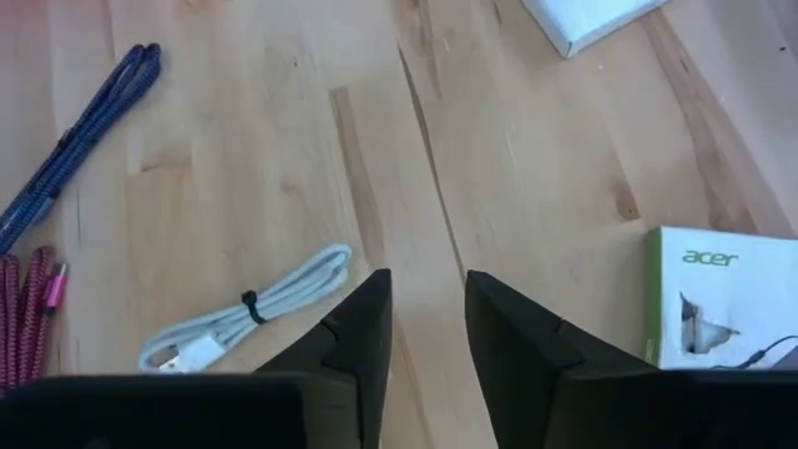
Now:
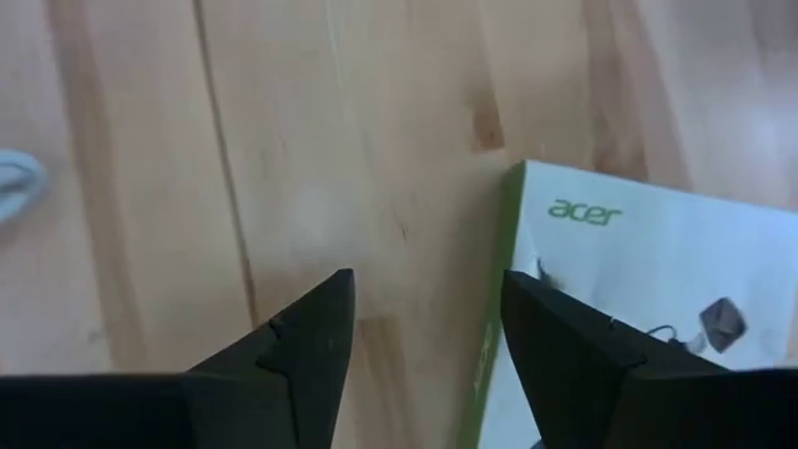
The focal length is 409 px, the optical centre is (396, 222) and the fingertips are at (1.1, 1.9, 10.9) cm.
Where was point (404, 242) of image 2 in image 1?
[577, 287]
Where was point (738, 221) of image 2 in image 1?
out of view
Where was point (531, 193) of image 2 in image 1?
[668, 247]
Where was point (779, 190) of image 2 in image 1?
out of view
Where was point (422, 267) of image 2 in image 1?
[591, 304]
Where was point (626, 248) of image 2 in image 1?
[747, 282]
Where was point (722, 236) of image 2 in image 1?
out of view
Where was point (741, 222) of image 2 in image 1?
out of view
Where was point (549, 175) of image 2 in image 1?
[679, 234]
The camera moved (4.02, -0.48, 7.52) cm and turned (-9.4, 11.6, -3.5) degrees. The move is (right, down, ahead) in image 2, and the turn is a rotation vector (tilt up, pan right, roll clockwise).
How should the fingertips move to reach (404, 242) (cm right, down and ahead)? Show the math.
Same point in image 1: (577, 287)
Lens distortion: small
Corrected for the turn = (577, 287) rotated by (9.4, -11.6, 3.5) degrees = (481, 225)
Parallax in x = 481 - 404 = 77 px
Pixels from centre = 481 - 396 = 85 px
Depth = (focal length * move right - pixels from centre * move ahead) / parallax = (409 * 4.02 - 85 * 7.52) / 77 = (1644.18 - 639.2) / 77 = 1004.98 / 77 = 13.1 cm
Right of the camera = (x - centre x) * depth / focal length = (404 - 396) * 13.1 / 409 = 0.3 cm
Down from the camera = (y - centre y) * depth / focal length = (242 - 222) * 13.1 / 409 = 0.6 cm
From the fingertips = (right, down, depth) - fingertips = (0.3, 0.6, 13.1) - (1.1, 1.9, 10.9) = (-0.8, -1.3, 2.2) cm
Is that point where the fingertips would close? no
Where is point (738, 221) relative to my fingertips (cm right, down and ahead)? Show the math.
Same point in image 1: out of view, so can't triangulate
Estimated depth: about 11.5 cm
Right of the camera: about 9.8 cm
Down from the camera: about 0.0 cm
From the fingertips = (right, down, depth) - fingertips = (9.8, 0.0, 11.5) - (1.1, 1.9, 10.9) = (8.7, -1.9, 0.6) cm
Is that point where the fingertips would close? no
